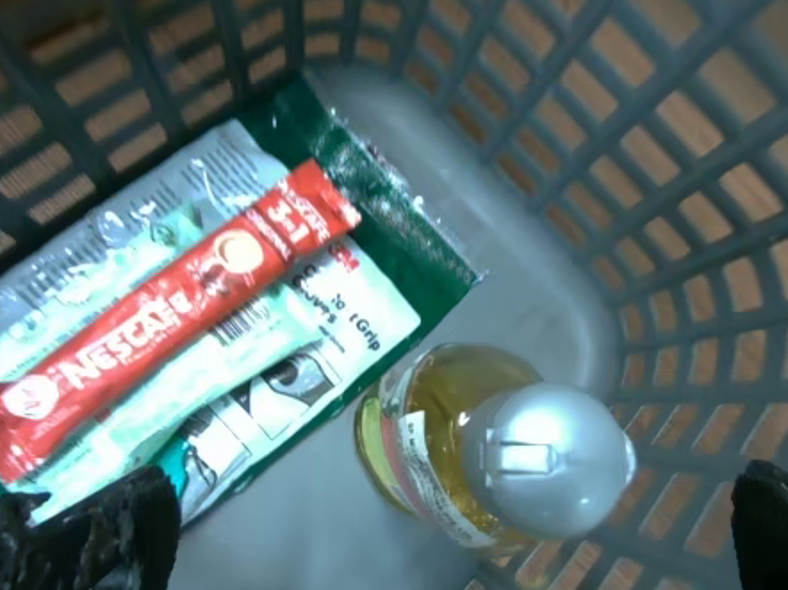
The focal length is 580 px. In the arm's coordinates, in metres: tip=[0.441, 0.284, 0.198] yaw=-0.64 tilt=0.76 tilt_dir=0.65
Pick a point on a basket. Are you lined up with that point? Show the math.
Basket: pixel (749, 127)
Where the gripper would land if lowered vertically: (400, 481)
Offset right in the picture ≈ 0.109 m
Offset up in the picture ≈ 0.110 m
Picture right, in the arm's axes = (cos(yaw), sin(yaw)) = (cos(-0.64), sin(-0.64)) = (0.802, -0.597)
Picture up, in the arm's axes = (-sin(yaw), cos(yaw)) = (0.597, 0.802)
Move = offset right × picture right + offset up × picture up = 0.109 × (0.802, -0.597) + 0.110 × (0.597, 0.802) = (0.153, 0.023) m
Goal = tip + move = (0.441, 0.284) + (0.153, 0.023) = (0.594, 0.307) m
Distance to move = √(0.153² + 0.023²) = 0.155 m
Lined up (within 0.02 m)? 0.155 ≥ 0.02, so no
